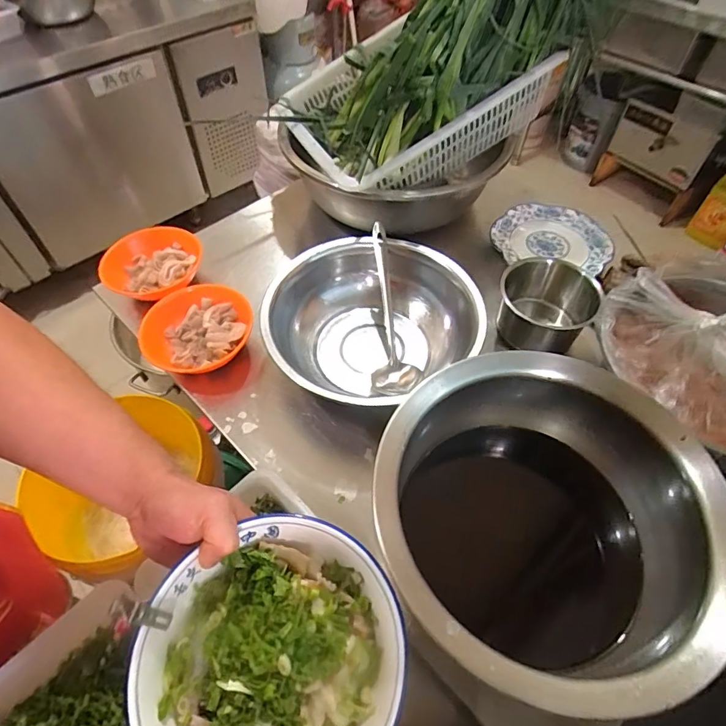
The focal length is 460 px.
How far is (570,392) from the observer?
18.10 inches

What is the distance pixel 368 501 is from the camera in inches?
21.11

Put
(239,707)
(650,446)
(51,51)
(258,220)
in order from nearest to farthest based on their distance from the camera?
(239,707) → (650,446) → (258,220) → (51,51)

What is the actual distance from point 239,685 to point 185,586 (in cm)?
9.1

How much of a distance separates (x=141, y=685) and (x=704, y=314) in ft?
2.264

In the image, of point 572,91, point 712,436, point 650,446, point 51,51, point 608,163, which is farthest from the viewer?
point 608,163

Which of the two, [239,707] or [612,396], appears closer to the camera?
[239,707]

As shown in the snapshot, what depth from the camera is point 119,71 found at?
1.437 meters

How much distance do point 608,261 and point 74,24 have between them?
5.712 feet

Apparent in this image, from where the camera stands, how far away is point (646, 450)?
431 mm

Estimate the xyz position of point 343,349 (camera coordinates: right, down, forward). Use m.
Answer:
(-0.027, -0.019, 0.660)

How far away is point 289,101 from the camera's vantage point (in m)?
0.807

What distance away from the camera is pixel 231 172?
1983 millimetres

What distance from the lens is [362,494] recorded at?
542 millimetres

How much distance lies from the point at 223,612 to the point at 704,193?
234.4 cm

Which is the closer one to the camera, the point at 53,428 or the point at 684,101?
the point at 53,428

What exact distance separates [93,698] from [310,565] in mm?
254

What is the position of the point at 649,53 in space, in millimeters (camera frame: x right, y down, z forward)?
(896, -967, 1452)

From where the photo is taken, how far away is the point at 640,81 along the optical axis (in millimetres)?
1633

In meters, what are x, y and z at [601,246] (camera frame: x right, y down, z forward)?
(0.397, -0.194, 0.774)

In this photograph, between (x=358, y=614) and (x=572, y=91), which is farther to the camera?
(x=572, y=91)

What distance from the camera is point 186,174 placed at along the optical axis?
1903 mm

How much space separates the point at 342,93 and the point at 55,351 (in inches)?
27.31
